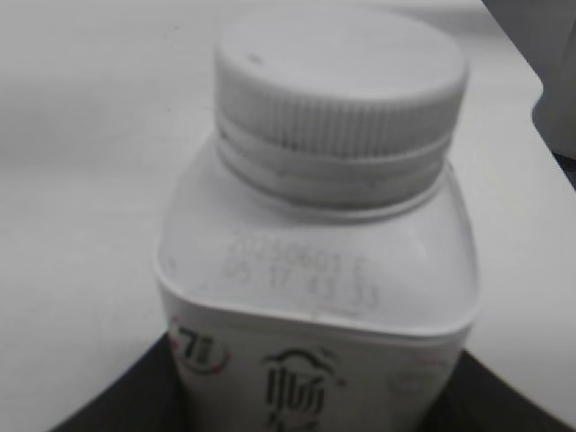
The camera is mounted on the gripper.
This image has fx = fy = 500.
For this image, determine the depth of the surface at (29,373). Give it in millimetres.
About 155 millimetres from the camera.
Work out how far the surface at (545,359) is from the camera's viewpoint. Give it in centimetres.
That's 17.1 centimetres.
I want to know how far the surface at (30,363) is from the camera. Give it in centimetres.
It's 15.7 centimetres away.
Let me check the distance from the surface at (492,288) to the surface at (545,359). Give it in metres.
My estimate is 0.031 metres.
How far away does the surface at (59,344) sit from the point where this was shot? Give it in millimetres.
Its depth is about 164 millimetres.
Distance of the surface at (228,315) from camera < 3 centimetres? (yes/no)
No
